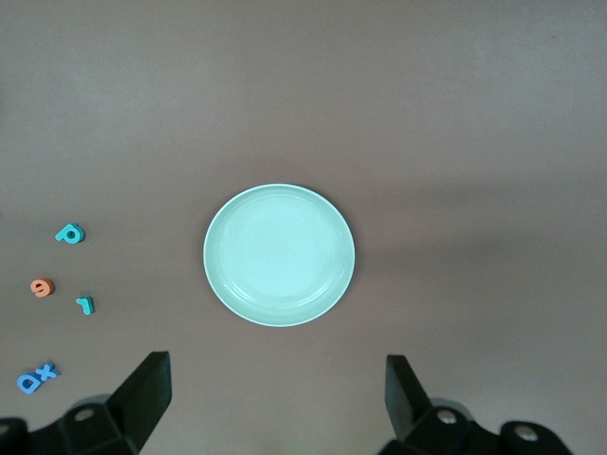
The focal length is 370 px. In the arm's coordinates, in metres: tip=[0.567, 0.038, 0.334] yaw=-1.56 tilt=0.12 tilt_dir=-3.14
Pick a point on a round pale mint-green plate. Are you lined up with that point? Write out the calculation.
Round pale mint-green plate: pixel (279, 251)
Where the gripper would land: (295, 214)
Offset right in the image: about -0.023 m
Offset up in the image: about -0.051 m
Image right, in the arm's axes = (cos(yaw), sin(yaw)) = (cos(-1.56), sin(-1.56)) = (0.011, -1.000)
Image up, in the arm's axes = (-sin(yaw), cos(yaw)) = (1.000, 0.011)
Move = offset right * image right + offset up * image up = -0.023 * (0.011, -1.000) + (-0.051) * (1.000, 0.011) = (-0.051, 0.022) m
Target = tip + move = (0.567, 0.038) + (-0.051, 0.022) = (0.516, 0.060) m
Distance to move = sqrt((-0.051)^2 + 0.022^2) = 0.056 m
Lined up (within 0.02 m)? 0.056 >= 0.02, so no
